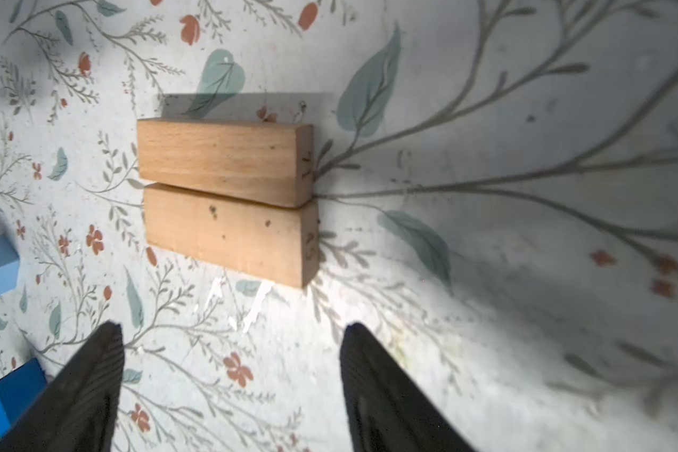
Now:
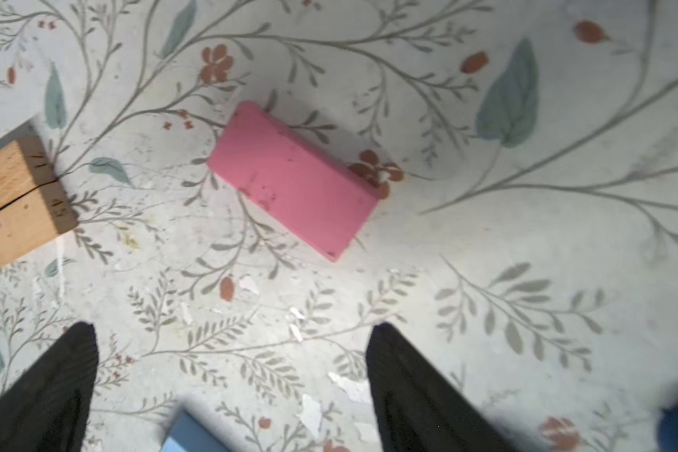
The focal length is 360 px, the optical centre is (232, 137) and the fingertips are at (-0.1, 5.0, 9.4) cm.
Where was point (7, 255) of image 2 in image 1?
[209, 253]
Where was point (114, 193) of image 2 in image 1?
[405, 276]
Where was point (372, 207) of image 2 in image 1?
out of view
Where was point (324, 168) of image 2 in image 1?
out of view
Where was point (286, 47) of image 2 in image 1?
out of view
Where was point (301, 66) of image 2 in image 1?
out of view
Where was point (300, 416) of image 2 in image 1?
out of view
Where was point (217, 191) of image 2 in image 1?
[647, 422]
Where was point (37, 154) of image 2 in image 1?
[306, 155]
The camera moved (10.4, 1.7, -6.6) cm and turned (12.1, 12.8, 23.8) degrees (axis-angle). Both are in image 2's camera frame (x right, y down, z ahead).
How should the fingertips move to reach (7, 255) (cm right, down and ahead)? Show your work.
In image 1: (209, 253)
Lens distortion: small
With the camera's turn undone = (209, 253) rotated by (-12.1, -12.8, -23.8) degrees = (195, 364)
Disparity in x = 195 − 7 = 188 px
Pixels from centre = 195 − 232 = -37 px
Depth = (focal length × move right − pixels from centre × move ahead) ÷ disparity = (360 × 10.4 − (-37) × (-6.6)) ÷ 188 = (3744 − 244.2) ÷ 188 = 3499.8 ÷ 188 = 18.6 cm
Right of the camera ≈ -11.6 cm
Down from the camera ≈ 5.7 cm
Offset = (right, down, depth) − fingertips = (-11.6, 5.7, 18.6) − (-0.1, 5.0, 9.4) = (-11.5, 0.7, 9.2) cm
Would closing now pinch that exact spot? no
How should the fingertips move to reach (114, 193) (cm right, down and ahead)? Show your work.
In image 1: (405, 276)
Lens distortion: small
With the camera's turn undone = (405, 276) rotated by (-12.1, -12.8, -23.8) degrees = (381, 283)
Disparity in x = 381 − 114 = 267 px
Pixels from centre = 381 − 232 = 149 px
Depth = (focal length × move right − pixels from centre × move ahead) ÷ disparity = (360 × 10.4 − 149 × (-6.6)) ÷ 267 = (3744 − (-983.4)) ÷ 267 = 4727.4 ÷ 267 = 17.7 cm
Right of the camera ≈ -5.8 cm
Down from the camera ≈ 2.6 cm
Offset = (right, down, depth) − fingertips = (-5.8, 2.6, 17.7) − (-0.1, 5.0, 9.4) = (-5.7, -2.4, 8.3) cm
Would closing now pinch that exact spot? no
